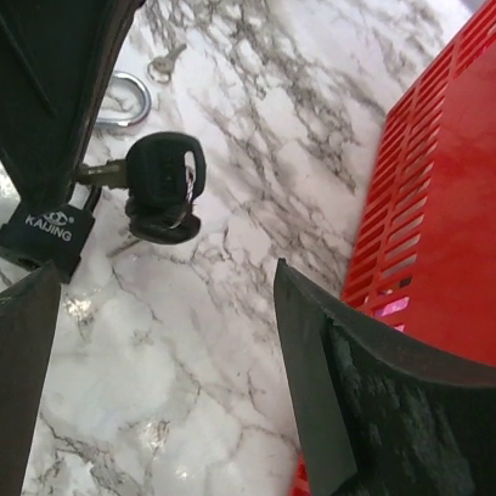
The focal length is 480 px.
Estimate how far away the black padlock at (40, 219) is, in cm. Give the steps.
Physical span ~ 5.2 cm
Endpoints: (14, 210), (88, 237)
Span in pixels = sqrt((88 - 14)**2 + (237 - 210)**2) = 79 px
Depth = focal length * physical span / span in pixels = 480 * 5.2 / 79 = 31.6 cm
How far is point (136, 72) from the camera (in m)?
0.418
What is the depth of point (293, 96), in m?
0.459
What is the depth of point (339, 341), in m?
0.088
